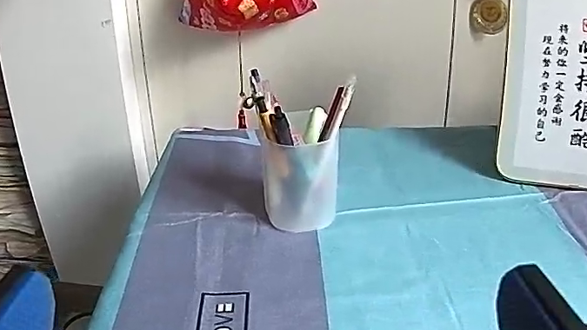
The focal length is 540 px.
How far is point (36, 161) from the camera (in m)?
0.914
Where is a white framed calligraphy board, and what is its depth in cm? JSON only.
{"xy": [581, 96], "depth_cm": 52.8}
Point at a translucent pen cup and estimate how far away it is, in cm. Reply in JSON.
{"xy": [301, 174], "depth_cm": 47.2}
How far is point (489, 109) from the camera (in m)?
0.892
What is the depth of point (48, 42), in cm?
81.2
